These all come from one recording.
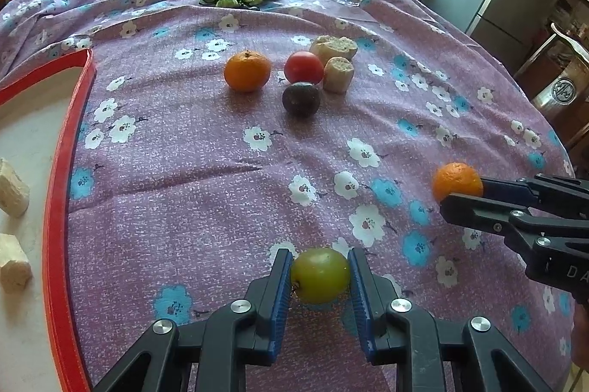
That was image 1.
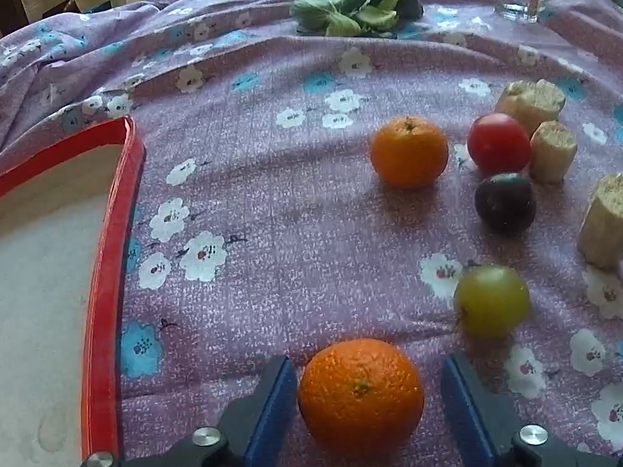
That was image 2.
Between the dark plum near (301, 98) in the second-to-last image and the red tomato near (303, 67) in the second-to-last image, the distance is 3.6 cm.
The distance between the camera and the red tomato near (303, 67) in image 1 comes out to 19.5 cm.
